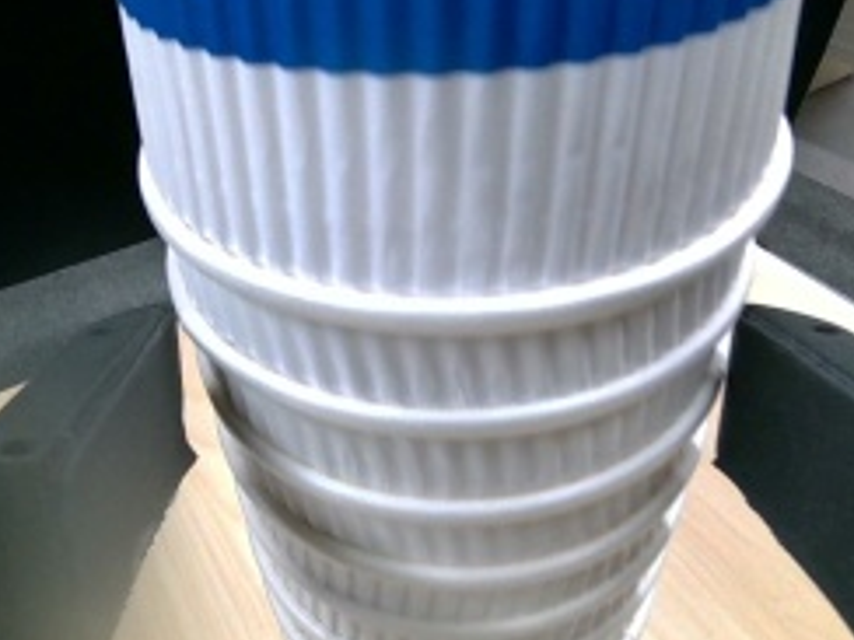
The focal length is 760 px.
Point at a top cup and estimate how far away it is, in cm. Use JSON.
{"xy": [460, 71], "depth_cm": 4.6}
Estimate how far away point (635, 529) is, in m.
0.080
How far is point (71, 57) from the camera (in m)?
1.147
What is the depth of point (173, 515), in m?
0.372
